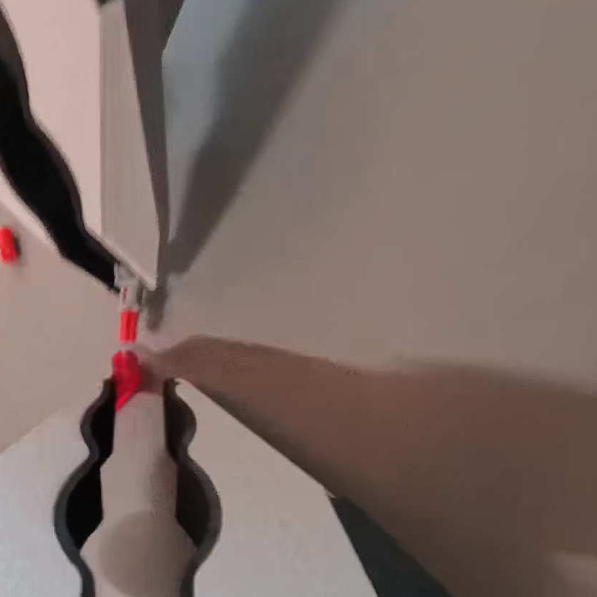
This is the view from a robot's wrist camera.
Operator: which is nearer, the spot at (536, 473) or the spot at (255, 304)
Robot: the spot at (536, 473)
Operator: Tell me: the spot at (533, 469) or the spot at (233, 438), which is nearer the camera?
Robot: the spot at (233, 438)
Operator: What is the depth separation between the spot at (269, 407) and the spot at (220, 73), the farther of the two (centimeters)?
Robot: approximately 2.7 centimetres
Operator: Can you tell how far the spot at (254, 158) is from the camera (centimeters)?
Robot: approximately 16.1 centimetres
